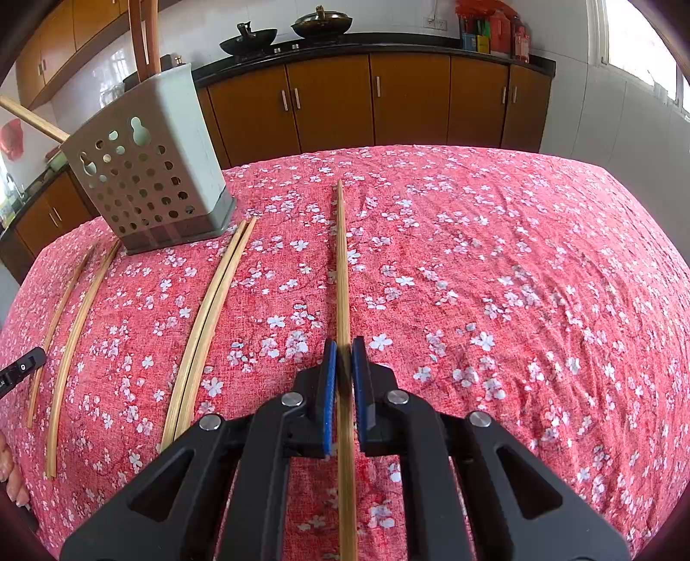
- real distance the spot at <303, 115> to the spot at <176, 427> (cm): 131.0
- the spot at <272, 114> ↔ the spot at <565, 252> distance (cm): 128.5
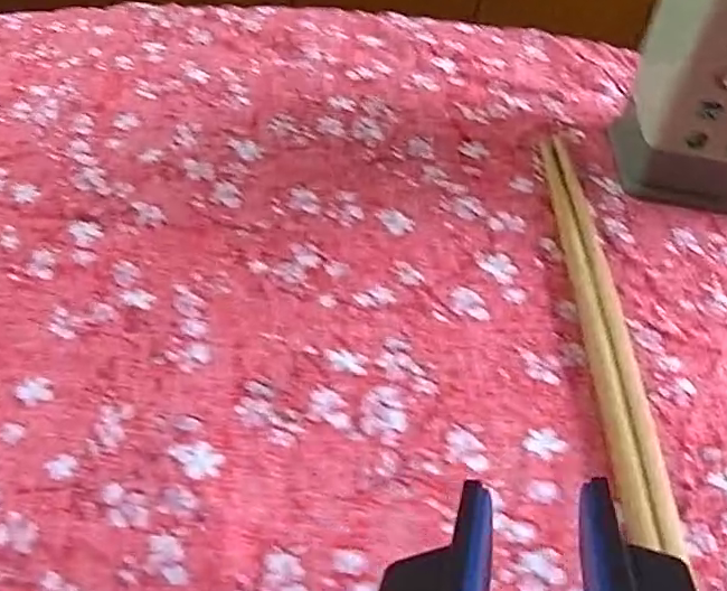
- real distance the spot at <159, 33> to the spot at <709, 279> (cm): 28.4
- the spot at <326, 183> ↔ the spot at <139, 95> distance (cm): 10.6
